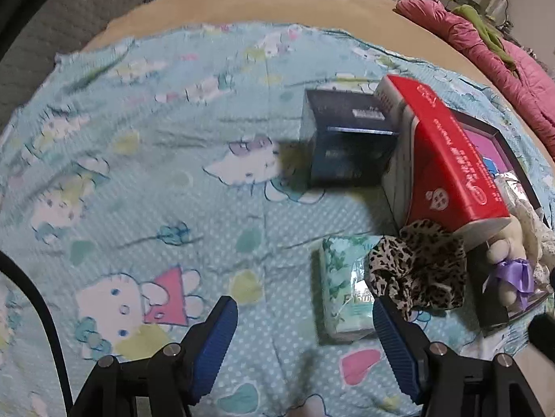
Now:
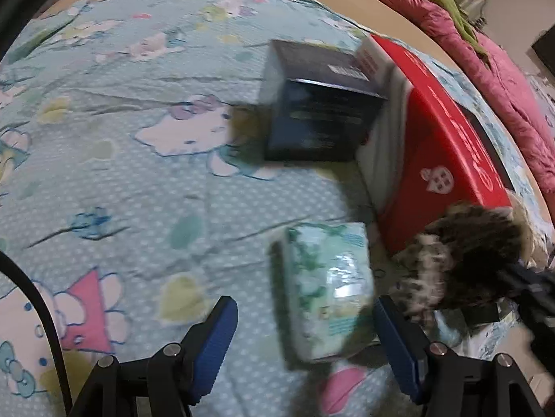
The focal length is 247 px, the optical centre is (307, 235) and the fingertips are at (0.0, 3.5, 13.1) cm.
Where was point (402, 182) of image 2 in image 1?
[413, 202]
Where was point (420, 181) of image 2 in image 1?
[425, 201]
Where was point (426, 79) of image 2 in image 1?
[434, 110]
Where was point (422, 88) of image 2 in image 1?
[427, 122]
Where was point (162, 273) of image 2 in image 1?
[230, 269]
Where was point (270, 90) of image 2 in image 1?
[308, 130]
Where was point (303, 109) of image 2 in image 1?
[334, 148]
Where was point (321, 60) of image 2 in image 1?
[346, 105]
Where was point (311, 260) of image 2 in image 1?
[339, 262]
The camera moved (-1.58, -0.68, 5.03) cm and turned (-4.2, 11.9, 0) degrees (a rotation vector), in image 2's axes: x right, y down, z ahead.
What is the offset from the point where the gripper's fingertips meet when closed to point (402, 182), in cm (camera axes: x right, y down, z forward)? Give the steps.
Same point in image 1: (413, 202)
Lens distortion: too large to triangulate
Depth ~ 15.6 cm
Right of the camera ~ 6.5 cm
Down from the camera ~ -3.7 cm
Offset = (right, down, depth) - fingertips = (6.5, -3.7, 15.6) - (0.0, 3.5, 13.1) = (6.5, -7.2, 2.5) cm
Between the fingers? no
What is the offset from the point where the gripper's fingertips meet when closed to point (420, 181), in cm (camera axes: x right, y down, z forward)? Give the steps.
Same point in image 1: (425, 201)
Lens distortion: noticeable, but triangulation still works here
With the camera's turn undone = (425, 201) rotated by (4.2, -11.9, 0) degrees = (368, 185)
Shift in x = 368 - 420 = -52 px
Pixels from centre = 368 - 307 = 61 px
Depth = (focal length * move right - pixels from centre * move ahead) / shift = (247 * (-1.58) - 61 * 5.03) / (-52) = (-390.26 - 306.83) / (-52) = -697.09 / (-52) = 13.4 cm
Right of the camera ~ 6.8 cm
Down from the camera ~ -3.2 cm
Offset = (right, down, depth) - fingertips = (6.8, -3.2, 13.4) - (0.0, 3.5, 13.1) = (6.8, -6.7, 0.3) cm
Between the fingers? no
